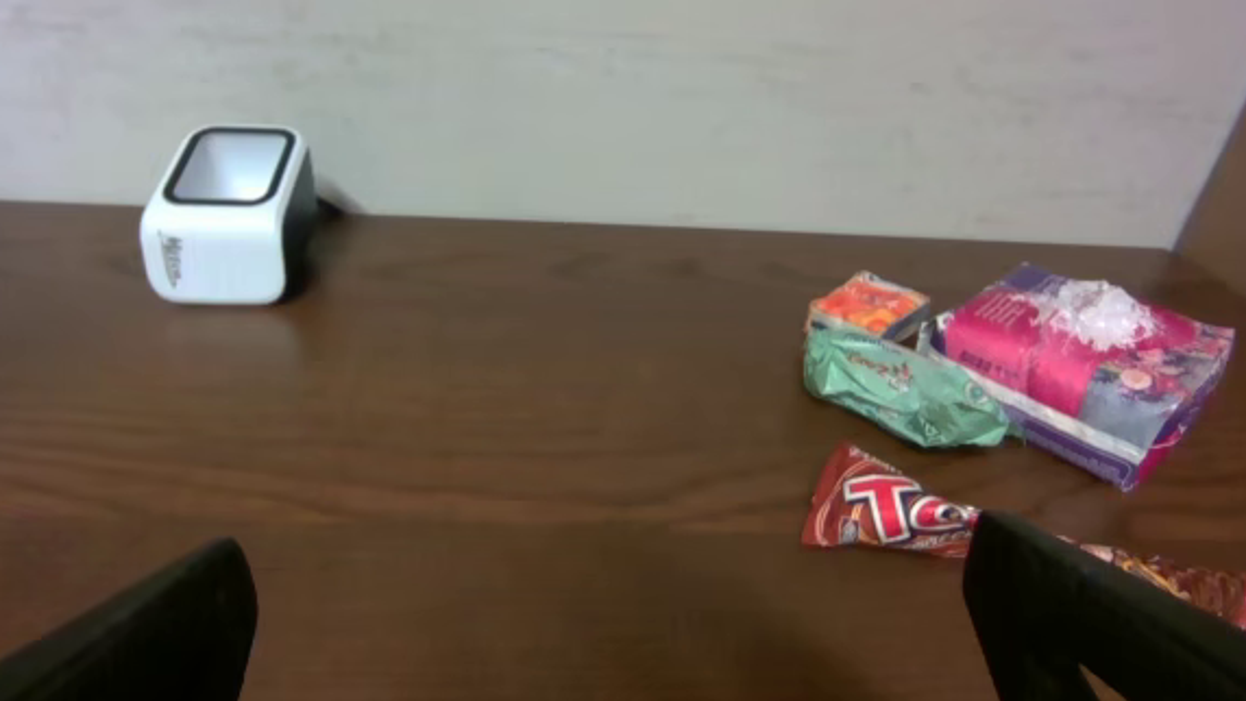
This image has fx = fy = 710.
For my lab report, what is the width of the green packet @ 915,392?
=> approx. 0.044 metres
